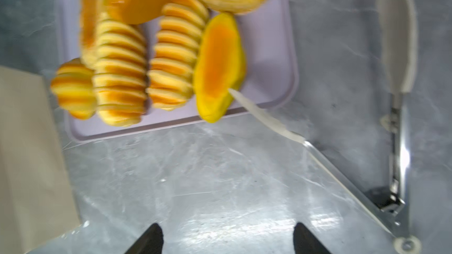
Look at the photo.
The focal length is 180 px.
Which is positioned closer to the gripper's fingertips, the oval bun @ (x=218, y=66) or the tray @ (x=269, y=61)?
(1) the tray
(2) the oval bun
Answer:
(2) the oval bun
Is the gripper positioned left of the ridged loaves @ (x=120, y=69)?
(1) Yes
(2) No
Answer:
(2) No
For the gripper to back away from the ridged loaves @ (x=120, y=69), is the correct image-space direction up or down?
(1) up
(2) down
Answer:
(2) down
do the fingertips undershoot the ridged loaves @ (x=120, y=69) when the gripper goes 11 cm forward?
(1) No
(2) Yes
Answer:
(2) Yes
